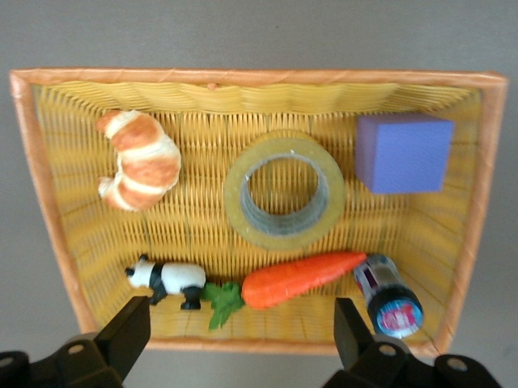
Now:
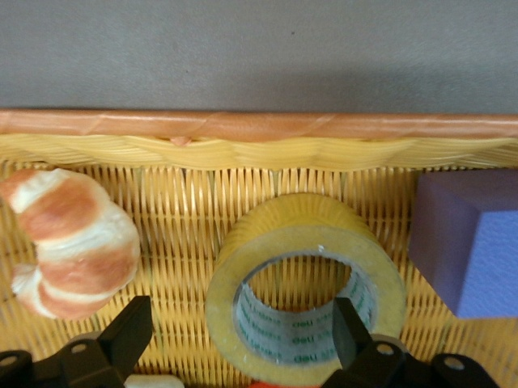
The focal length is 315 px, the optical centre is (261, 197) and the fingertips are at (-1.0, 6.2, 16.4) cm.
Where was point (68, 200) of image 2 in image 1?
[142, 126]
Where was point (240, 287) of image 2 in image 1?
[245, 179]
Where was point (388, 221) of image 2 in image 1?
[341, 149]
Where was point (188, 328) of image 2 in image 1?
[208, 229]
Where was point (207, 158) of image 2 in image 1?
[224, 104]
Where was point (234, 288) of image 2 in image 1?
[241, 180]
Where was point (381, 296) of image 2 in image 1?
[329, 184]
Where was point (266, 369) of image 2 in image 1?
[261, 237]
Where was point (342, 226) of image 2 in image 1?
[305, 140]
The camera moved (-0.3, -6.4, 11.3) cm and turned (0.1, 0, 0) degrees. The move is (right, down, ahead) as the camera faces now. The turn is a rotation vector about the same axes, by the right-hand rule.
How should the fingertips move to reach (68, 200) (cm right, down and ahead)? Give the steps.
Match in image 1: (142, 126)
Lens distortion: small
Without the rotation = (142, 126) rotated by (-0.1, 0, 0) degrees = (142, 127)
Shift in x = 142 - 68 = 74 px
Pixels from centre = 142 - 261 = -119 px
Depth = (focal length × move right - pixels from centre × move ahead) / shift = (315 × (-0.3) - (-119) × 11.3) / 74 = (-94.5 - (-1344.7)) / 74 = 1250.2 / 74 = 16.9 cm
Right of the camera ≈ -10.5 cm
Down from the camera ≈ 0.2 cm
From the fingertips = (right, down, depth) - fingertips = (-10.5, 0.2, 16.9) - (-1.0, 6.2, 16.4) = (-9.5, -6.0, 0.5) cm
Between the fingers? no
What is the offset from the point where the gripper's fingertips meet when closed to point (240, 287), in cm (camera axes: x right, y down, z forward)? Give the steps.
Match in image 1: (245, 179)
Lens distortion: small
Without the rotation = (245, 179) rotated by (-0.1, 0, 0) degrees = (245, 180)
Shift in y = 180 - 287 = -107 px
Pixels from centre = 180 - 197 = -17 px
Depth = (focal length × move down - pixels from centre × move ahead) / shift = (315 × (-6.4) - (-17) × 11.3) / (-107) = (-2016 - (-192.1)) / (-107) = -1823.9 / (-107) = 17.0 cm
Right of the camera = (x - centre x) × depth / focal length = (240 - 261) × 17.0 / 315 = -1.1 cm
Down from the camera = (y - centre y) × depth / focal length = (287 - 197) × 17.0 / 315 = 4.9 cm
From the fingertips = (right, down, depth) - fingertips = (-1.1, 4.9, 17.0) - (-1.0, 6.2, 16.4) = (-0.1, -1.3, 0.6) cm
Between the fingers? maybe
